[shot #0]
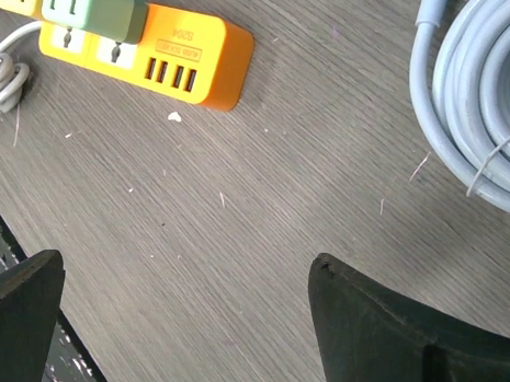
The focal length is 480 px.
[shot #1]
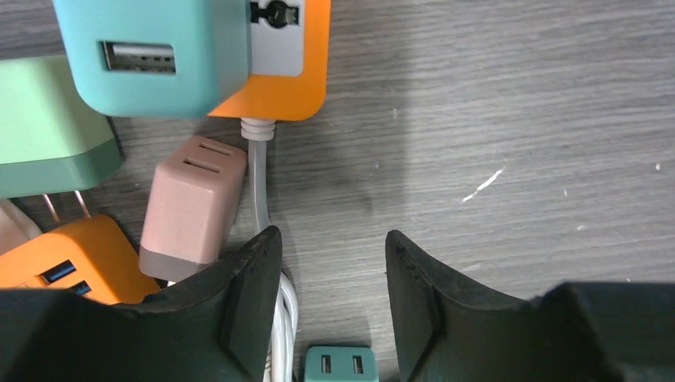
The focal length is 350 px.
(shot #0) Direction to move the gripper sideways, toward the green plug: left.
